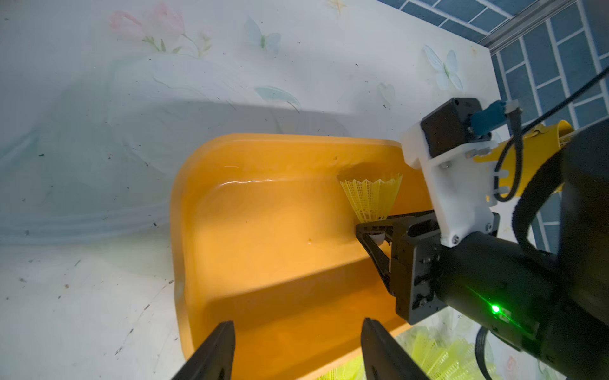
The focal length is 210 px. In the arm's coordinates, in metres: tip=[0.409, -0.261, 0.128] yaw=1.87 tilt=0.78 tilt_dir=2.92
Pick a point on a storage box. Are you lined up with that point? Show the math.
Storage box: pixel (264, 237)
Going straight down, the gripper lands at: (242, 284)
Offset right in the image ≈ 0.018 m
Offset up in the image ≈ 0.041 m
Image right, in the arm's axes = (cos(yaw), sin(yaw)) = (cos(1.87), sin(1.87)) = (-0.295, 0.956)
Image up, in the arm's axes = (-sin(yaw), cos(yaw)) = (-0.956, -0.295)
Move = offset right × image right + offset up × image up = 0.018 × (-0.295, 0.956) + 0.041 × (-0.956, -0.295) = (-0.045, 0.005) m
Goal = tip + move = (0.409, -0.261) + (-0.045, 0.005) = (0.364, -0.256) m
Distance to move = √((-0.045)² + 0.005²) = 0.045 m
Lined up (within 0.02 m)? 0.045 ≥ 0.02, so no
